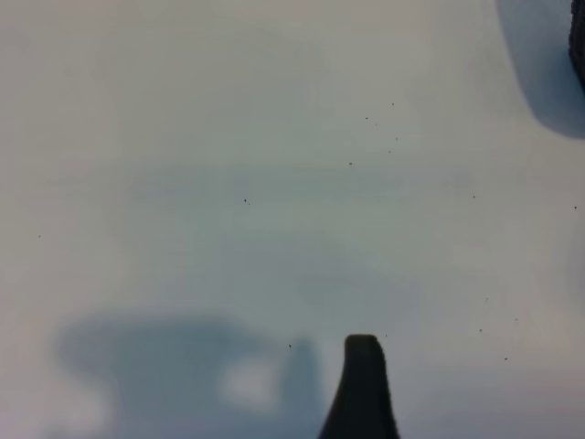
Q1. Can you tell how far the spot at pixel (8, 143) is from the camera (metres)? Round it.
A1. 0.38 m

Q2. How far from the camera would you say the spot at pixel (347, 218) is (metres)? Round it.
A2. 0.35 m

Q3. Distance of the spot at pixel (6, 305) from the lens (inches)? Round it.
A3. 12 in

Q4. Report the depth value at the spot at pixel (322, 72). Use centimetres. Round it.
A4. 43 cm

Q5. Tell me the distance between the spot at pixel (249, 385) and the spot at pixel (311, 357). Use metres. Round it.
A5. 0.04 m

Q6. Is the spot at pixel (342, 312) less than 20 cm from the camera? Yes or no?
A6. No

